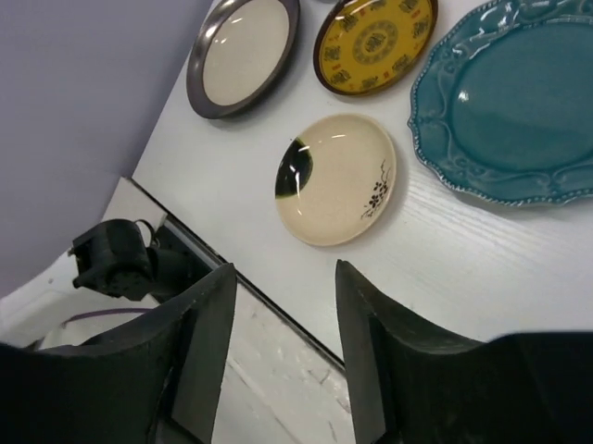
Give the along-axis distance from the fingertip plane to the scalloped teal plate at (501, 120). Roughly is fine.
0.19 metres from the fingertips.

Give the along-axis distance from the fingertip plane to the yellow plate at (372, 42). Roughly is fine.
0.35 metres from the fingertips.

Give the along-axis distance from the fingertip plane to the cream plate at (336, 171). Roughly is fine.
0.23 metres from the fingertips.

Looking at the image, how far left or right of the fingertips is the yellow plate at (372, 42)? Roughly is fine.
Should be 0.09 metres to the right.

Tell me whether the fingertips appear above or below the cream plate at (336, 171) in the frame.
The fingertips appear below the cream plate at (336, 171) in the frame.

